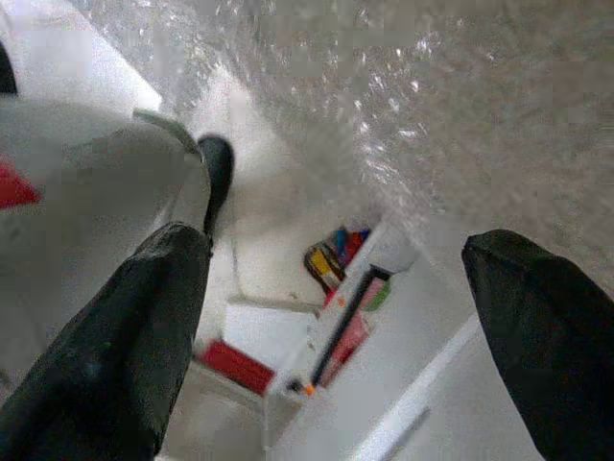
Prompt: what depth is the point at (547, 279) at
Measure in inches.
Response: 2.9

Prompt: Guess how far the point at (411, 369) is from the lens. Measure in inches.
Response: 13.2

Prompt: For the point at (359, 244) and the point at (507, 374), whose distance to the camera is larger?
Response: point at (359, 244)

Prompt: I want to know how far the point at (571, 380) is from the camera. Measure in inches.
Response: 2.6

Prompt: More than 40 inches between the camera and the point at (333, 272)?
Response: No

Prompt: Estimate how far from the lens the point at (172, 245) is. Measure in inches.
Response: 3.2

